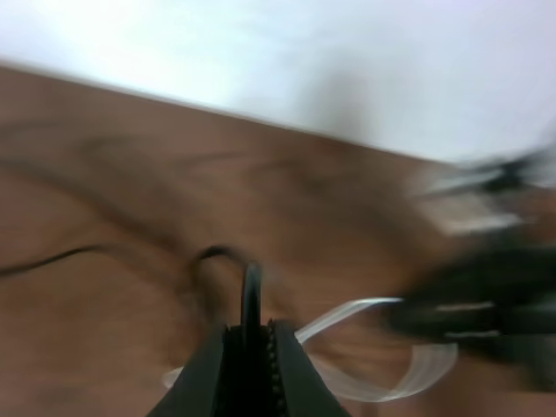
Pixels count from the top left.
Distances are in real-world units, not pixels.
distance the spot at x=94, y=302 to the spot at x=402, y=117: 51.1 centimeters
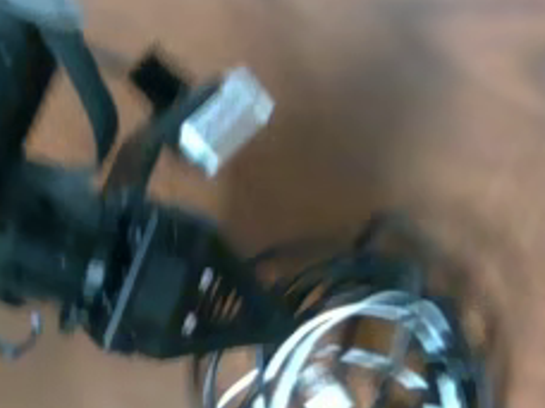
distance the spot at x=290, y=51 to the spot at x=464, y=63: 11.3 centimeters
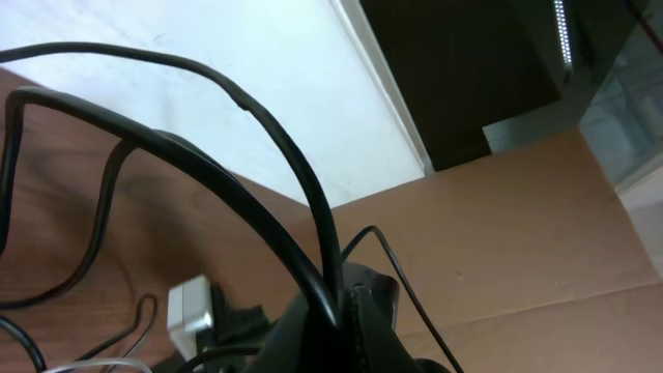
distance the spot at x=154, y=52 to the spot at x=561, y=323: 96.1 centimeters
